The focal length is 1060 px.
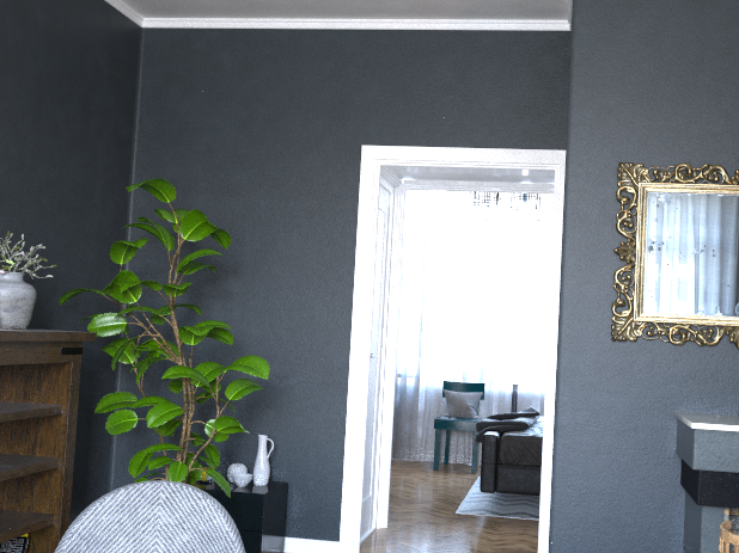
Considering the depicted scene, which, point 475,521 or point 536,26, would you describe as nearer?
point 536,26

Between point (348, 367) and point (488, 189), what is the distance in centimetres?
162

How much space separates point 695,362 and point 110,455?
11.0 feet

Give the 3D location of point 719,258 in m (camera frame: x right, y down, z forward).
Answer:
(1.48, -0.08, 4.45)

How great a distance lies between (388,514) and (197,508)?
13.5 feet

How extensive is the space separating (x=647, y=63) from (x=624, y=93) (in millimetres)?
162

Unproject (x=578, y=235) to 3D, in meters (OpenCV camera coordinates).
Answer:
(0.91, -0.18, 4.59)

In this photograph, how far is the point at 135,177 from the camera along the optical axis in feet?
20.3

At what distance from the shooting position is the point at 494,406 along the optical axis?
10.3 m

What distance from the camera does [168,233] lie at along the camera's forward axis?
501cm

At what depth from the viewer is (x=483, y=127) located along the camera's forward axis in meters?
5.84

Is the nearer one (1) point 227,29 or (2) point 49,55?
(2) point 49,55

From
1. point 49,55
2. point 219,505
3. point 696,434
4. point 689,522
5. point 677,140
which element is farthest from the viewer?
point 49,55

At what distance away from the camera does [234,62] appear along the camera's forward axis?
6.13 meters

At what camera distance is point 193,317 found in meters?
6.08

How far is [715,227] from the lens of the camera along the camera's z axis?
14.7 ft

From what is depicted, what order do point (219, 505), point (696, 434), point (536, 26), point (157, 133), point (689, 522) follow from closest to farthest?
1. point (219, 505)
2. point (696, 434)
3. point (689, 522)
4. point (536, 26)
5. point (157, 133)

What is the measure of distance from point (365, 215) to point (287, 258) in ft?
1.67

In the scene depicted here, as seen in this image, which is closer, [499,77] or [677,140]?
[677,140]

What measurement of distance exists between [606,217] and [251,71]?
2.48m

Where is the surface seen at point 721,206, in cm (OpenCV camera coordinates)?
(150, -30, 447)

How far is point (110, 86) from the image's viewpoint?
5.87 meters

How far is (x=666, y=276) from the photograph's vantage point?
4493 mm
